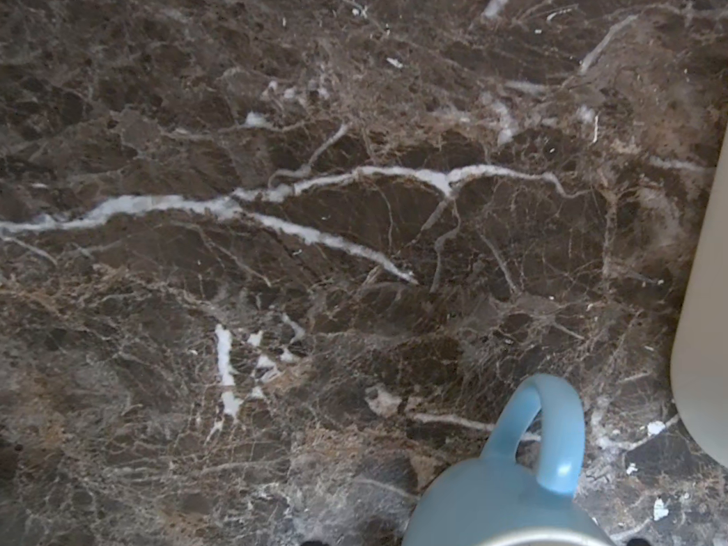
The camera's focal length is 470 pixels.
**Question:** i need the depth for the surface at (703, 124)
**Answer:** 21 cm.

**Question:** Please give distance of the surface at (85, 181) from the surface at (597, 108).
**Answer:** 24 cm.

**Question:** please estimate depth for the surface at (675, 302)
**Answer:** 21 cm.

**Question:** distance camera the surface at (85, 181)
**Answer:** 24 cm.

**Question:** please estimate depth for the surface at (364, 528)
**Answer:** 22 cm.

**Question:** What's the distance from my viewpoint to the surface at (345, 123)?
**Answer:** 23 cm.

